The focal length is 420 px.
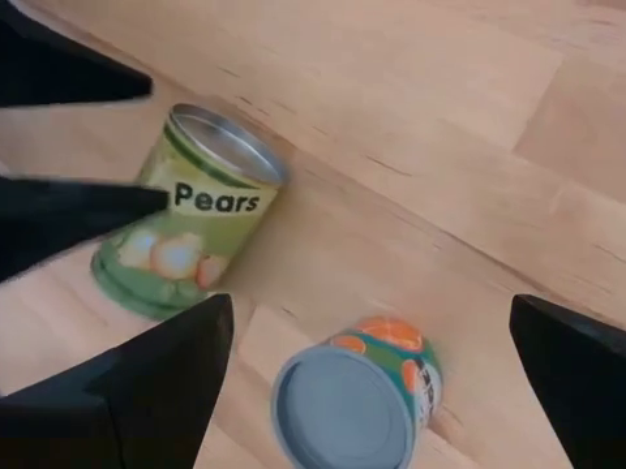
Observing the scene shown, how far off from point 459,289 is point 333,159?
0.312 feet

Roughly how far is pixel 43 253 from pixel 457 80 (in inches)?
7.48

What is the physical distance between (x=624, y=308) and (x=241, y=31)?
247 millimetres

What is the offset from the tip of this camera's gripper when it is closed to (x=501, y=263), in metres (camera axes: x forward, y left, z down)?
(0.083, -0.070, -0.006)

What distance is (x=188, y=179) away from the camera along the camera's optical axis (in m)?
0.20

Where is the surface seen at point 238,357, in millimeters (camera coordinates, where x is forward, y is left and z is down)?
(268, 46, 77)

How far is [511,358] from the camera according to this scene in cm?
19.0

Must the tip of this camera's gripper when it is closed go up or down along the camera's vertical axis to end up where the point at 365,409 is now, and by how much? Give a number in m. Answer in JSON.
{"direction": "down", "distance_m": 0.052}

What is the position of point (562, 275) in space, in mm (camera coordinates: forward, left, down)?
(179, -109, 18)

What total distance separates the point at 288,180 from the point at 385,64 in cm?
8.1

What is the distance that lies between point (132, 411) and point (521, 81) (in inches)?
7.67

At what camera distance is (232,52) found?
262mm

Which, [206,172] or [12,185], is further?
[206,172]

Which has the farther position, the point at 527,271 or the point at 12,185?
the point at 527,271

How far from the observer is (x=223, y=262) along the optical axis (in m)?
0.22

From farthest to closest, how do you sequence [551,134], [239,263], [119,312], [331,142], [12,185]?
[119,312], [239,263], [331,142], [551,134], [12,185]

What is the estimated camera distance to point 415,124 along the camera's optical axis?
0.683 feet

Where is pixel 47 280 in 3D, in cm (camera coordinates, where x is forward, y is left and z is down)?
(36.4, 22.0, 3.9)

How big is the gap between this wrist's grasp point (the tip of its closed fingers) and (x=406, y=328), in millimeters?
108

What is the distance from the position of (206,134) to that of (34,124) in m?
0.25

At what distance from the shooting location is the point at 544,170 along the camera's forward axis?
0.593 feet

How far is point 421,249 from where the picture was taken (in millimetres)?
209

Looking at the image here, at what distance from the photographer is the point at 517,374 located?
18.9 cm

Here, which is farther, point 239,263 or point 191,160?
point 239,263

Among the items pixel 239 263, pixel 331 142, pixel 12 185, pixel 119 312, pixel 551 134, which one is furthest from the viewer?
pixel 119 312

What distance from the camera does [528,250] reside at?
0.18 m

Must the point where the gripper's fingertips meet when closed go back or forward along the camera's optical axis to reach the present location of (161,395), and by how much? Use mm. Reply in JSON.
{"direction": "back", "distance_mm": 36}
